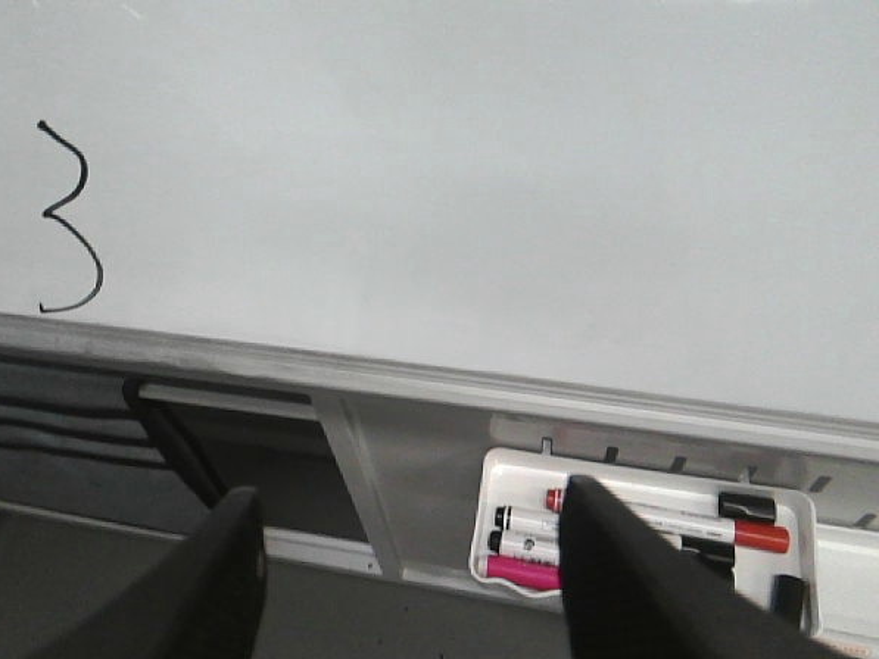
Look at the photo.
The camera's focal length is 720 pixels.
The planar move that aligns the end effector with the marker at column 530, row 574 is 7.4cm to the right and 21.6cm down.
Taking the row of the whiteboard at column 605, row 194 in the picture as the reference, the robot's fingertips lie below it.
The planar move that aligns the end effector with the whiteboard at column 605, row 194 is 8.1cm to the right and 2.1cm up.
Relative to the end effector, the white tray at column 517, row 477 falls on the right.
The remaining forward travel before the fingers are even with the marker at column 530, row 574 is 25.9cm.
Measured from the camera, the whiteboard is 29.8cm away.
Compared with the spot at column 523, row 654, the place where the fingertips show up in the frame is higher.
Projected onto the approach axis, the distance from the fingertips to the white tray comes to 31.0cm.
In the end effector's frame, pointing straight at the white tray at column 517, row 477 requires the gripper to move down.
